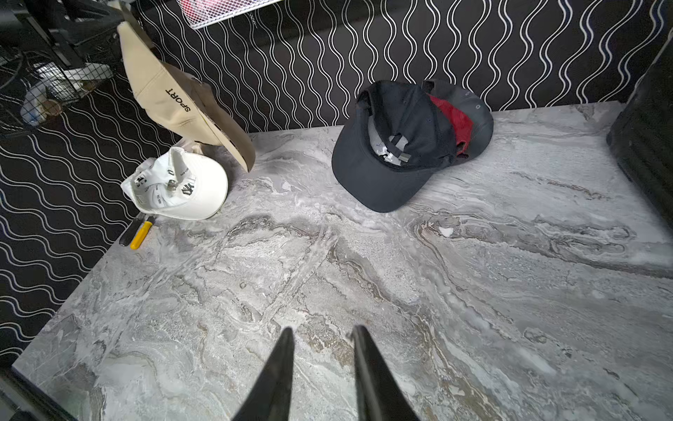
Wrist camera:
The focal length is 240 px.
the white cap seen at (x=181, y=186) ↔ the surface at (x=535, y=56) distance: 0.846 m
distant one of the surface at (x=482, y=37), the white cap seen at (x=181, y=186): the white cap seen at (x=181, y=186)
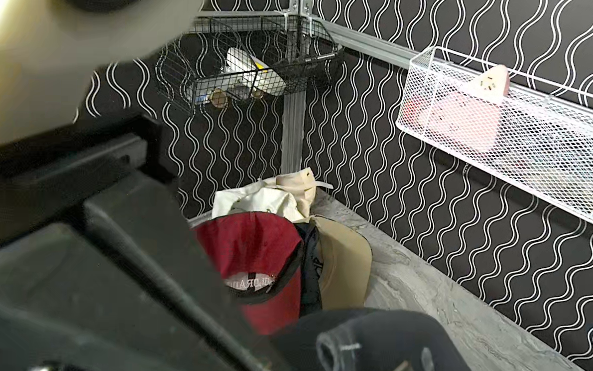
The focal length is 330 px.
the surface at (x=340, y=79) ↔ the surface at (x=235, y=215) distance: 0.438 m
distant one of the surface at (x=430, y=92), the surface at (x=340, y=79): the surface at (x=340, y=79)
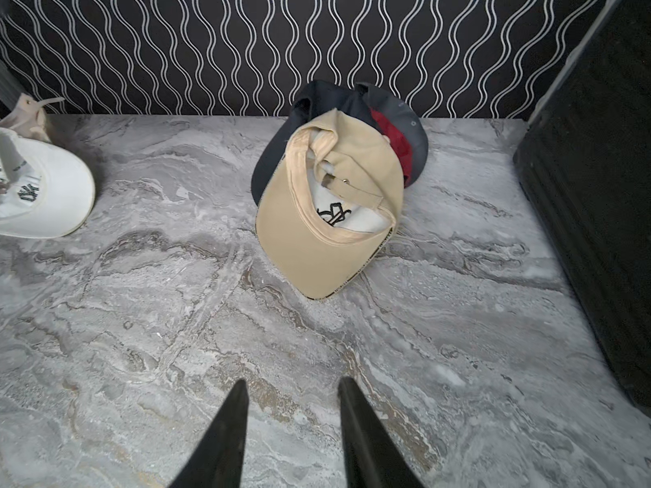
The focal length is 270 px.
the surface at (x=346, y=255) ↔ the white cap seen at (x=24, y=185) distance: 0.615 m
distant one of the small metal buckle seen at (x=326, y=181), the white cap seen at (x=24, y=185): the white cap
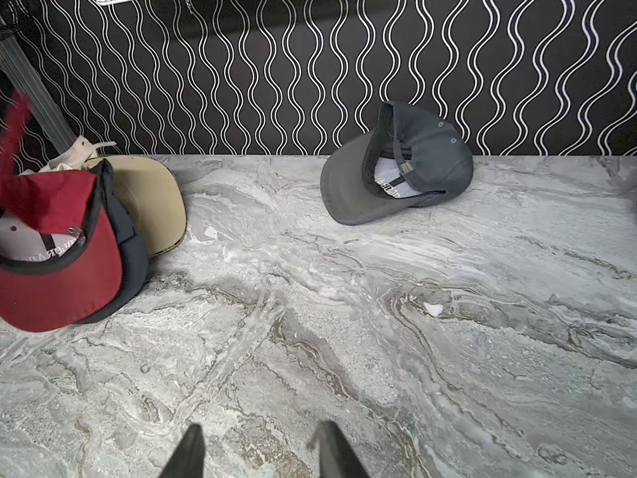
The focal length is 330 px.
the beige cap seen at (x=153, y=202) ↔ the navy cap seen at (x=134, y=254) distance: 0.119 m
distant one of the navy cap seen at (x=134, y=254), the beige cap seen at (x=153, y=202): the beige cap
